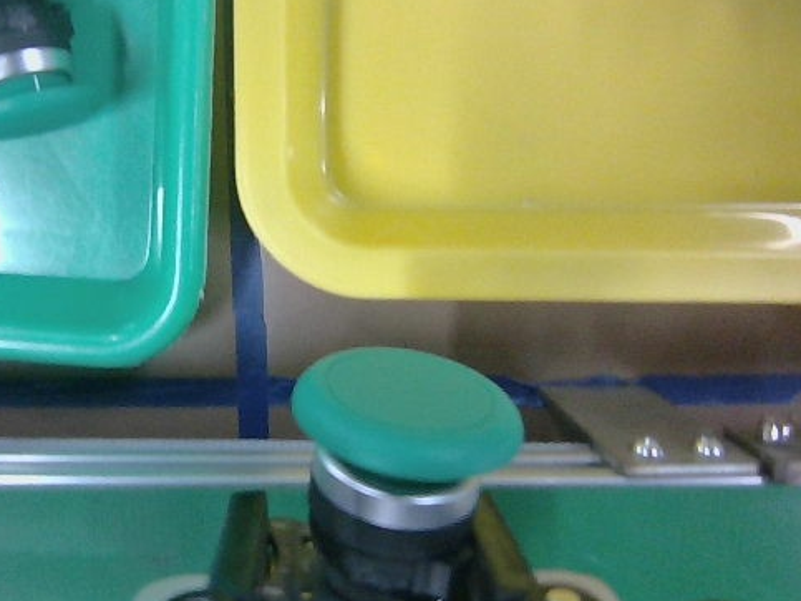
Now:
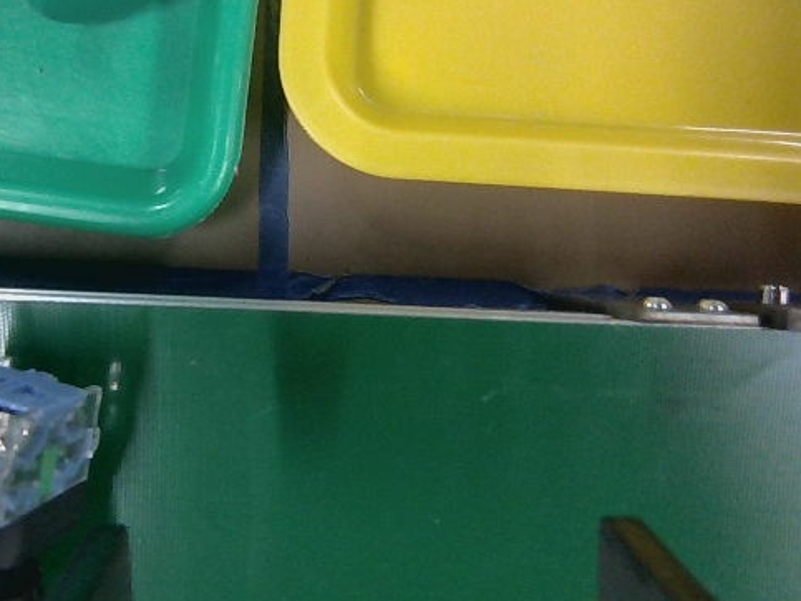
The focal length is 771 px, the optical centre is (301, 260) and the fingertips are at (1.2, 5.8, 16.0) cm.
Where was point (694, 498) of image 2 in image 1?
out of view
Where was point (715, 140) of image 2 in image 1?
[724, 225]
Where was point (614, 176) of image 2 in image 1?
[609, 286]
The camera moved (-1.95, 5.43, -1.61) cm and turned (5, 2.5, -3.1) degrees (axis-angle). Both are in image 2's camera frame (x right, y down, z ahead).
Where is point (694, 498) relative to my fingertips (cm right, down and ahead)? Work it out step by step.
In image 1: out of view, so can't triangulate
Depth by eye ≈ 19.4 cm
Right of the camera = (x - centre x) × depth / focal length = (694 - 301) × 19.4 / 771 = 9.9 cm
Down from the camera = (y - centre y) × depth / focal length = (498 - 260) × 19.4 / 771 = 6.0 cm
From the fingertips = (right, down, depth) - fingertips = (9.9, 6.0, 19.4) - (1.2, 5.8, 16.0) = (8.7, 0.2, 3.4) cm
Would the fingertips close on that exact spot? no
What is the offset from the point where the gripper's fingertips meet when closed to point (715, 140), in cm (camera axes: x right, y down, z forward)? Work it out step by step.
In image 1: (724, 225)
Lens distortion: small
Without the rotation = (724, 225) rotated by (-5, -2.5, 3.1) degrees = (681, 314)
Shift in y = 314 - 140 = 174 px
Pixels from centre = 314 - 260 = 54 px
Depth = (focal length × move down - pixels from centre × move ahead) / shift = (771 × 5.43 - 54 × (-1.61)) / 174 = (4186.53 - (-86.94)) / 174 = 4273.47 / 174 = 24.6 cm
Right of the camera = (x - centre x) × depth / focal length = (715 - 301) × 24.6 / 771 = 13.2 cm
Down from the camera = (y - centre y) × depth / focal length = (140 - 260) × 24.6 / 771 = -3.8 cm
From the fingertips = (right, down, depth) - fingertips = (13.2, -3.8, 24.6) - (1.2, 5.8, 16.0) = (12.0, -9.6, 8.6) cm
Would the fingertips close on that exact spot? no
